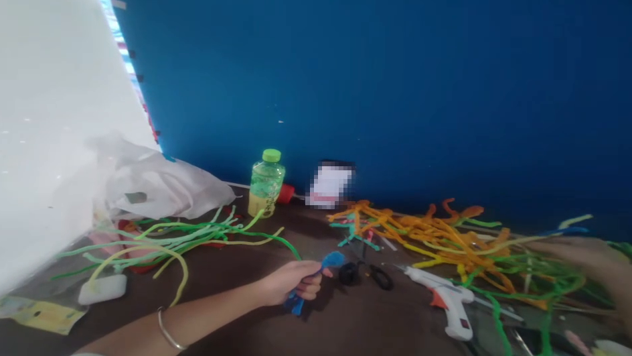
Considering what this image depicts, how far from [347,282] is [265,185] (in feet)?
0.90

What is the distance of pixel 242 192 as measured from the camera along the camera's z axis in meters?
0.50

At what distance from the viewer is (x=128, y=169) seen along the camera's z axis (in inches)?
11.98

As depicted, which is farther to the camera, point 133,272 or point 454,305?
point 454,305

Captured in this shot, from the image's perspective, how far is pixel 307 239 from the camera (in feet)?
1.49

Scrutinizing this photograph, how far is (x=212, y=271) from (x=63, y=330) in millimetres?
205

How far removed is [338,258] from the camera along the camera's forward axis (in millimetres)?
361

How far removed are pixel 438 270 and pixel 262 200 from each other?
0.42 meters

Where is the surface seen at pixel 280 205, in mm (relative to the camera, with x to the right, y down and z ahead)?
(-91, 95, 532)

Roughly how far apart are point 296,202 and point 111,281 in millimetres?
408

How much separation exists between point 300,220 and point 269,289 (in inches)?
9.03

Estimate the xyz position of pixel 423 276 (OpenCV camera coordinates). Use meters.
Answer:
(0.187, 0.235, 0.417)

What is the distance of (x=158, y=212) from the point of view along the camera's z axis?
0.34 m

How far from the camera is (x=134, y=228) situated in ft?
1.12

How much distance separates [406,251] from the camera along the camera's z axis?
0.49 m

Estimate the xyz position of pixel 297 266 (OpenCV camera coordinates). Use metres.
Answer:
(-0.028, 0.190, 0.332)

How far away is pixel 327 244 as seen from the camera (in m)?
0.45

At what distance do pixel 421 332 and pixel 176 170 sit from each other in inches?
21.18

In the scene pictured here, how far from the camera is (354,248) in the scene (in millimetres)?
452
